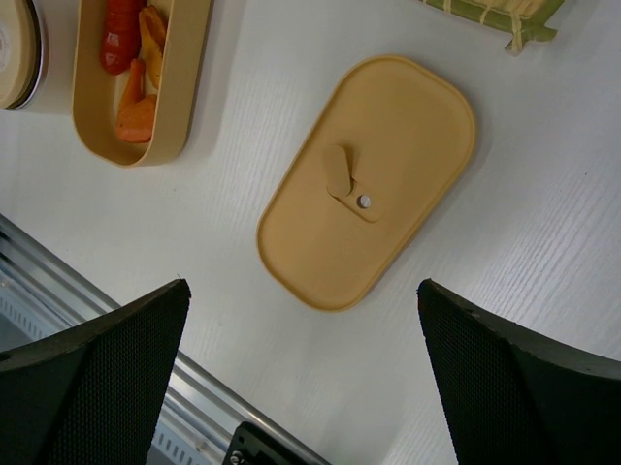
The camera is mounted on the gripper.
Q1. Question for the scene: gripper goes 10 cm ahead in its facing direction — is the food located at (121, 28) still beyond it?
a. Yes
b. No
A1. a

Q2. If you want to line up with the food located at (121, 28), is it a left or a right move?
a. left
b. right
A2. a

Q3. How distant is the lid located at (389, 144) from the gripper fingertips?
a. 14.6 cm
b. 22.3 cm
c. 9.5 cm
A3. a

